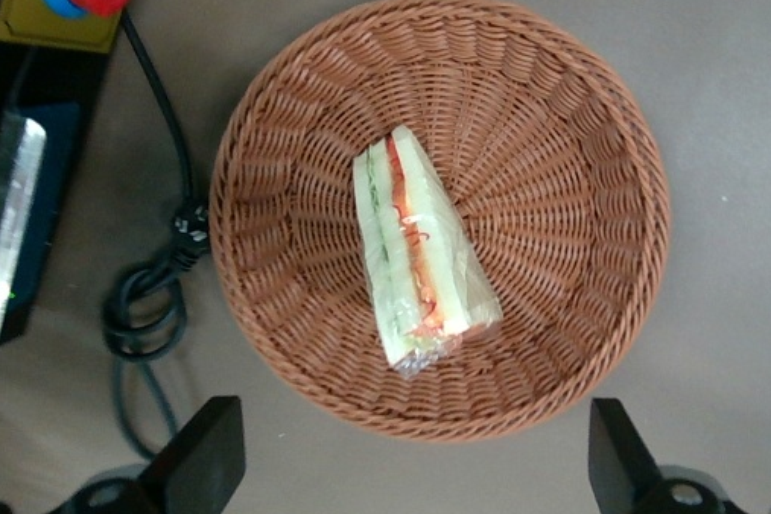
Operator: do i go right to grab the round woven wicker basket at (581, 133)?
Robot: Yes.
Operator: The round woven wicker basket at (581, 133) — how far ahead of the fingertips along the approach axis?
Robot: About 242 millimeters.
